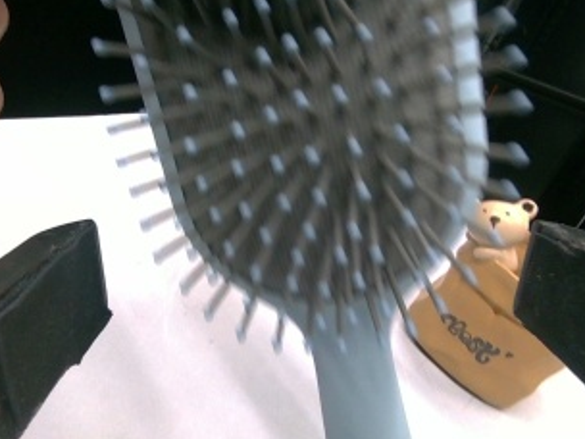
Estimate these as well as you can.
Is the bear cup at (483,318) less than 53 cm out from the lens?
yes
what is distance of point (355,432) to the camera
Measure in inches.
4.5 in
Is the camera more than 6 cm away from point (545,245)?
yes
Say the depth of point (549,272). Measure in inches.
3.3 in
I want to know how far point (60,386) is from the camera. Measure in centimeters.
18.0 cm
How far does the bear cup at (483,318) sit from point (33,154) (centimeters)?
34.1 cm
